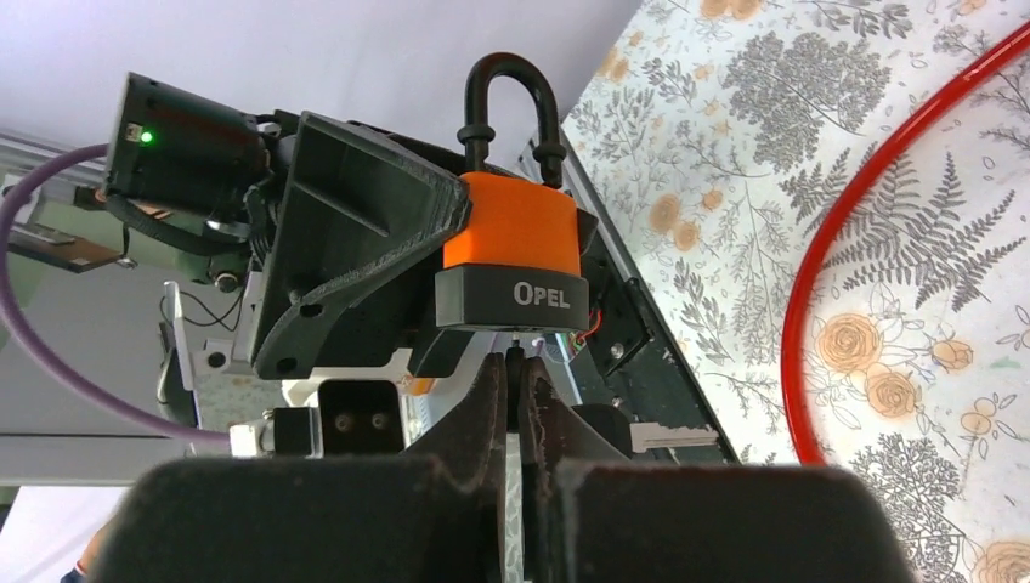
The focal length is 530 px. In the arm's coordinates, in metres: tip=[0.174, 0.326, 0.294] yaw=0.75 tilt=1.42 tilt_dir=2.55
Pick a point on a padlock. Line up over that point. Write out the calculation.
Padlock: pixel (513, 288)
Going straight down, the gripper lands at: (945, 443)
Offset right in the picture ≈ 0.019 m, ignoring height (the point only appears left of the landing spot because of the viewpoint)
Offset up in the picture ≈ 0.013 m
Picture right, in the arm's axes = (cos(yaw), sin(yaw)) = (cos(0.75), sin(0.75)) = (0.732, 0.682)
Picture up, in the arm's axes = (-sin(yaw), cos(yaw)) = (-0.682, 0.732)
Move = offset right · picture right + offset up · picture up = 0.019 · (0.732, 0.682) + 0.013 · (-0.682, 0.732) = (0.005, 0.022) m
New position = tip + move = (0.174, 0.326) + (0.005, 0.022) = (0.179, 0.348) m
Length of the move = √(0.005² + 0.022²) = 0.023 m
Lined up before the move (within 0.02 m)? 0.023 ≥ 0.02, so no
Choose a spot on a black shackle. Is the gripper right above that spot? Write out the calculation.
Black shackle: pixel (502, 63)
Going straight down, the gripper lands at: (945, 443)
Offset right in the picture ≈ 0.022 m, ignoring height (the point only appears left of the landing spot because of the viewpoint)
Offset up in the picture ≈ 0.085 m
Picture right, in the arm's axes = (cos(yaw), sin(yaw)) = (cos(0.75), sin(0.75)) = (0.732, 0.682)
Picture up, in the arm's axes = (-sin(yaw), cos(yaw)) = (-0.682, 0.732)
Move = offset right · picture right + offset up · picture up = 0.022 · (0.732, 0.682) + 0.085 · (-0.682, 0.732) = (-0.042, 0.077) m
New position = tip + move = (0.174, 0.326) + (-0.042, 0.077) = (0.132, 0.403) m
Length of the move = √((-0.042)² + 0.077²) = 0.088 m
Lined up (within 0.02 m)? 0.088 ≥ 0.02, so no
